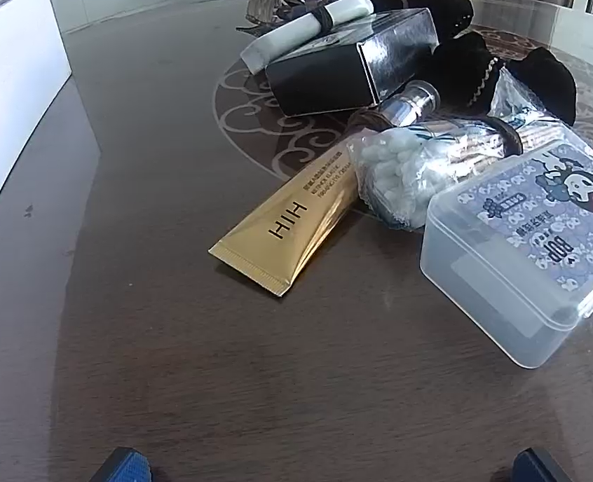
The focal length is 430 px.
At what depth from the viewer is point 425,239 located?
0.140 metres

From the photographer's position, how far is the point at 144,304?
0.496 feet

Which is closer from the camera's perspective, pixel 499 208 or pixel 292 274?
pixel 499 208

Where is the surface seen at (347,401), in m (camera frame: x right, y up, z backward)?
(0.015, -0.047, -0.120)

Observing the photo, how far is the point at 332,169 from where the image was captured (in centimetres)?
17.6

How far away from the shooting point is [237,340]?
0.138 m

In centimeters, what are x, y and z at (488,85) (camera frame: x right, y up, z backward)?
(9.8, 8.8, -20.4)

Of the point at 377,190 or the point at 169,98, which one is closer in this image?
the point at 377,190

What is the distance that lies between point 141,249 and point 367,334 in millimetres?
98

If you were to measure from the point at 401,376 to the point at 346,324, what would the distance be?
2.5cm

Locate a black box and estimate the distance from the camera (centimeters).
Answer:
[348,72], 19.7 centimeters

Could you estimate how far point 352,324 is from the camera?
0.456 ft

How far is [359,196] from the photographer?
0.165 meters

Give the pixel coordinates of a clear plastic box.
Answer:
[538,249]

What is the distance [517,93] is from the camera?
0.191 meters

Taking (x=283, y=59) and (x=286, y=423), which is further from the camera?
(x=283, y=59)

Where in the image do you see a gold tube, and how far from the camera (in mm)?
[293,226], 162 mm

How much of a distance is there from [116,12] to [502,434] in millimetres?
3065

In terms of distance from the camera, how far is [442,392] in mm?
119

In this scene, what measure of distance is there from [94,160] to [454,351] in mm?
213
